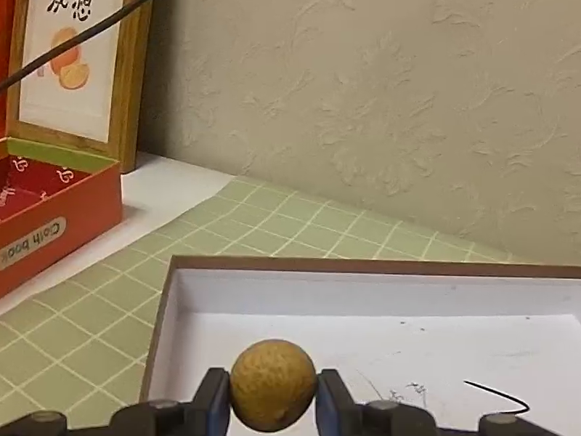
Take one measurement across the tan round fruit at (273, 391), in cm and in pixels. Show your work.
Real size ≈ 2.6 cm
Endpoints: (273, 339), (273, 431)
Size in pixels = 431 - 339 = 92 px
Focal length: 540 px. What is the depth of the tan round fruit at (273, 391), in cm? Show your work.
Distance = focal length · real size / size in pixels = 540 · 2.6 / 92 = 15.3 cm
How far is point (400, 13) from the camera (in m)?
0.474
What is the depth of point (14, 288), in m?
0.384
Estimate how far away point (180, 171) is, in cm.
61.3
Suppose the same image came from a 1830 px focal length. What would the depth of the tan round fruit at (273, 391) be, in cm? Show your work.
Distance = focal length · real size / size in pixels = 1830 · 2.6 / 92 = 51.7 cm
